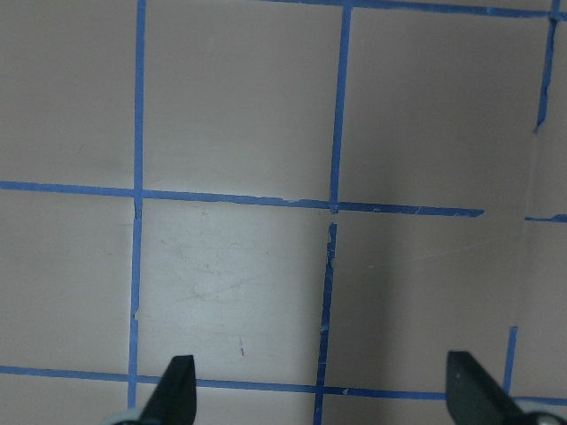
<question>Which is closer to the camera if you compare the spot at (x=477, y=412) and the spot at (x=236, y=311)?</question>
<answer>spot at (x=477, y=412)</answer>
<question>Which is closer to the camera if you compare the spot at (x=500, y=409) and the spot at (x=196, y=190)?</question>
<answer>spot at (x=500, y=409)</answer>
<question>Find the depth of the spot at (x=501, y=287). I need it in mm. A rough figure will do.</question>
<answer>518</answer>
